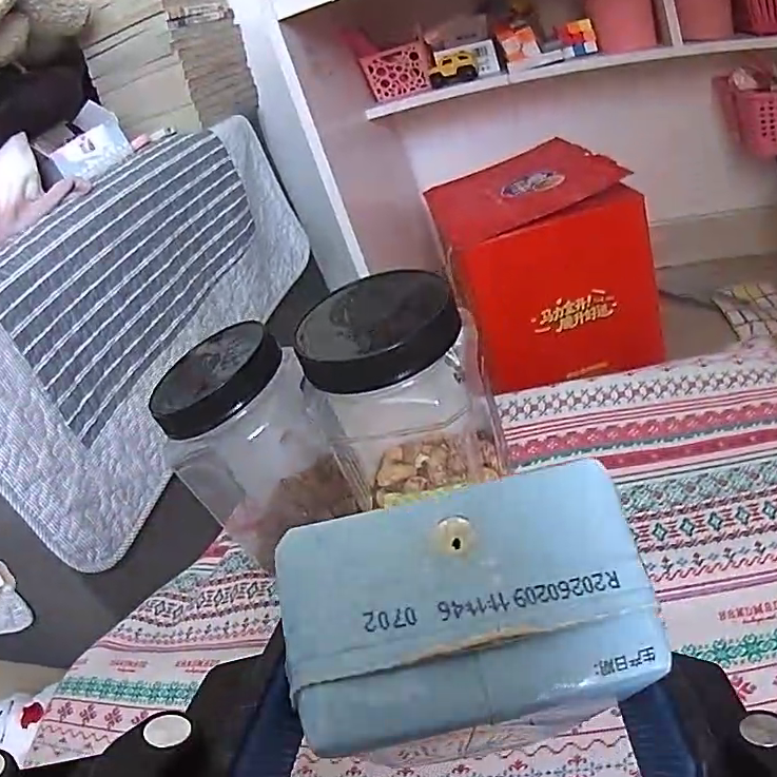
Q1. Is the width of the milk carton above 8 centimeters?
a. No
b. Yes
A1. a.

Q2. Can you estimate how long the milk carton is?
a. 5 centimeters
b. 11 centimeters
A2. a.

